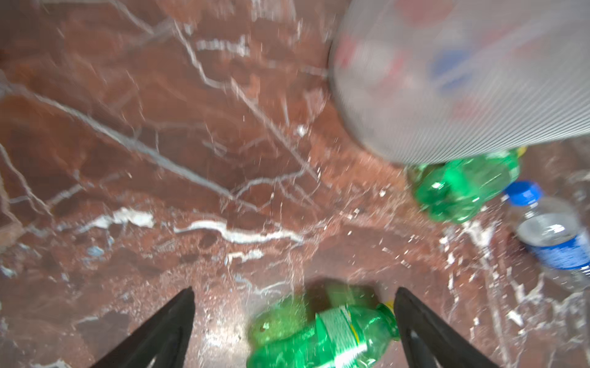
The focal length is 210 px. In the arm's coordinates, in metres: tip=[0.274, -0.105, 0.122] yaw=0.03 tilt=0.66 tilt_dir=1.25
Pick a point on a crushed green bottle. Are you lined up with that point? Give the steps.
Crushed green bottle: pixel (453, 187)
Going straight down, the gripper lands at: (261, 255)
Offset right in the image: about 0.198 m
Offset up in the image: about 0.064 m
Image right, in the arm's axes = (cos(yaw), sin(yaw)) = (cos(0.03), sin(0.03)) = (1.000, 0.030)
Image up, in the arm's axes = (-sin(yaw), cos(yaw)) = (-0.030, 1.000)
Move = offset right * image right + offset up * image up = 0.198 * (1.000, 0.030) + 0.064 * (-0.030, 1.000) = (0.196, 0.070) m
New position = tip + move = (0.274, -0.105) + (0.196, 0.070) = (0.470, -0.035) m
Distance to move = sqrt(0.196^2 + 0.070^2) = 0.208 m
Lined up (within 0.02 m)? 0.208 >= 0.02, so no
